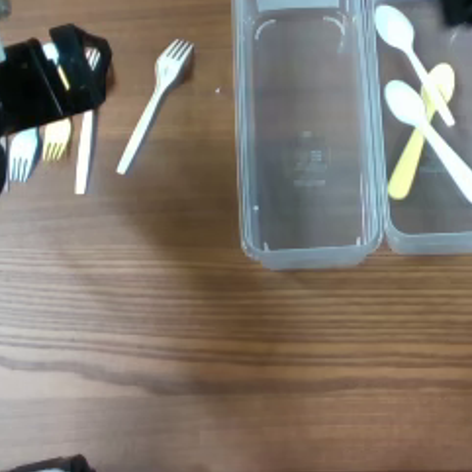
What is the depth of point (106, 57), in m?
0.751
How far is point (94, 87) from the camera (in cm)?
69.8
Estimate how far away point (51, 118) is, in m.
0.690
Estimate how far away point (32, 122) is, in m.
0.696
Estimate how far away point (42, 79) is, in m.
0.678
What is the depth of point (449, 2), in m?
0.728
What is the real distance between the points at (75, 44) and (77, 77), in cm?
2.5
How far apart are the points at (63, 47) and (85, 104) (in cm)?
4.6
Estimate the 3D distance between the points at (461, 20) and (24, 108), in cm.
35.4
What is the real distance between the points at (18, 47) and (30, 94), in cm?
3.7
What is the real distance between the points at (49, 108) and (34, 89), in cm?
1.9
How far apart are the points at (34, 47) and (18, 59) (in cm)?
1.8
